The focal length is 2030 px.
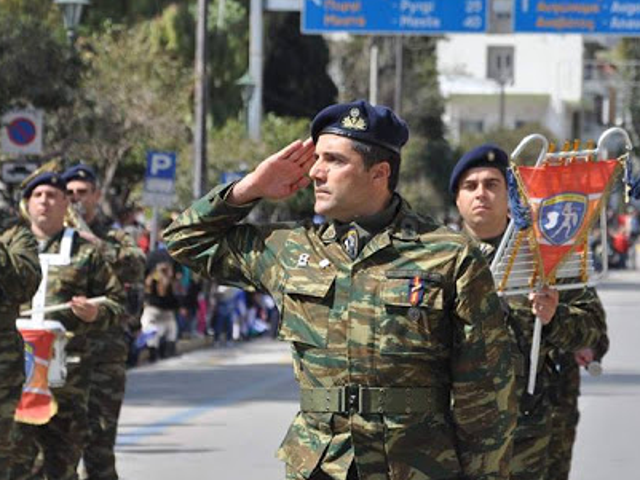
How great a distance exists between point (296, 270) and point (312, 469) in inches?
23.3

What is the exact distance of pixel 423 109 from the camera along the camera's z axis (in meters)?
72.1

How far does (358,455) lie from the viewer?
5.73 meters

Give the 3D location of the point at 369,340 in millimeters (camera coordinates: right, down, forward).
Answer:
(141, 286, 5773)

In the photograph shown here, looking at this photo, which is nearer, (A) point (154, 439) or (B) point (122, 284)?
(B) point (122, 284)

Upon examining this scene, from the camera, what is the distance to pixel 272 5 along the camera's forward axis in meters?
43.3

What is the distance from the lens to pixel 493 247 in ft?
27.1

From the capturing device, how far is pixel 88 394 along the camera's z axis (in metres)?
10.4

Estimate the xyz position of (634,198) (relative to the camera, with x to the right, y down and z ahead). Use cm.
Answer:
(127, -17, 819)

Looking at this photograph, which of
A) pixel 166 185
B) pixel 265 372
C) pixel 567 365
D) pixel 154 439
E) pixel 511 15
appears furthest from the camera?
pixel 511 15

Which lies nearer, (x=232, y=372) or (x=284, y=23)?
(x=232, y=372)

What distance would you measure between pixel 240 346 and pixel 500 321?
24532 millimetres

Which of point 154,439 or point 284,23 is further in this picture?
point 284,23

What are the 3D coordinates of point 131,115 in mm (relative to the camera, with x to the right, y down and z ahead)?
(-3361, -2221, 36275)

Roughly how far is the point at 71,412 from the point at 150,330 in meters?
15.9

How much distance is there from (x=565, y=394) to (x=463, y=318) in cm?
377

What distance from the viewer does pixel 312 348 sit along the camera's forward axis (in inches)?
231

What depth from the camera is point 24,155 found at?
25.4 metres

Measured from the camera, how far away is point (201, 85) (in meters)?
32.3

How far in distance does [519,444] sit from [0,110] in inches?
920

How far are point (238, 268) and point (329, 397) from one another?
1.98 ft

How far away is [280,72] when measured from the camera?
59783 mm

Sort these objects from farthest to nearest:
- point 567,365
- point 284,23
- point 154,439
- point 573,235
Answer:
point 284,23, point 154,439, point 567,365, point 573,235
